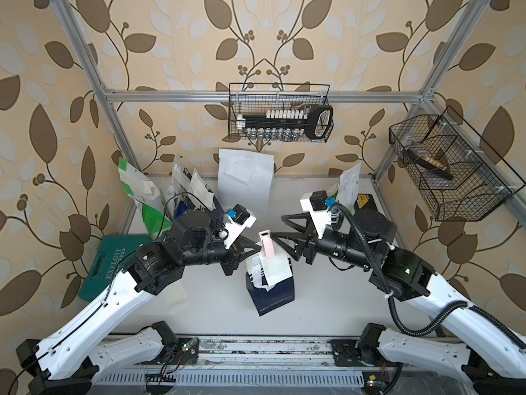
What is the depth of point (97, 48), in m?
0.837
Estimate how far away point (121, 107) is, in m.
1.001
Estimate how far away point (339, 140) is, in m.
1.093
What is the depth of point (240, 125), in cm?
84.8
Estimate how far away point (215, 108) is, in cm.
98.9
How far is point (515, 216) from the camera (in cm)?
59.6
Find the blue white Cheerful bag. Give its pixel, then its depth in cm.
(181, 181), 91.7 cm
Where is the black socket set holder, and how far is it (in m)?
(313, 121), 0.848 m
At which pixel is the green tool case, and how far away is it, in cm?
(114, 250), 92.4 cm
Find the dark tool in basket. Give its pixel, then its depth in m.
(425, 158), 0.762 m
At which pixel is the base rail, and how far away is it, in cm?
(222, 360), 74.0 cm
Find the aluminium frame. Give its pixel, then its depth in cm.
(429, 98), 89.8 cm
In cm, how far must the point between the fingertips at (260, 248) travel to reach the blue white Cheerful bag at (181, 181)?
45.4
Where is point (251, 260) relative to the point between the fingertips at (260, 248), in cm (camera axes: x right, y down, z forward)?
-2.3, 3.2, 0.9
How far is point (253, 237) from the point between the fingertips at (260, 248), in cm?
4.1
